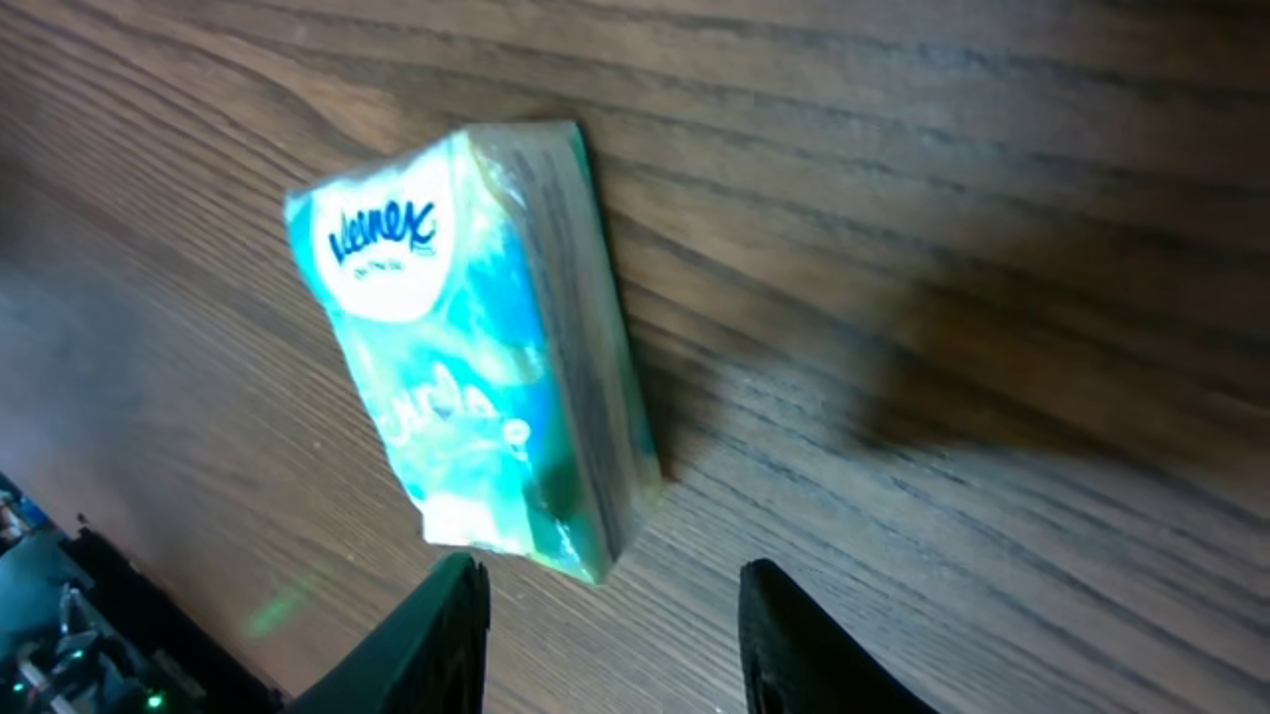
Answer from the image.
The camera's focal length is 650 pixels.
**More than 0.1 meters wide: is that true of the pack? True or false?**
false

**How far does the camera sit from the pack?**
About 0.095 meters from the camera.

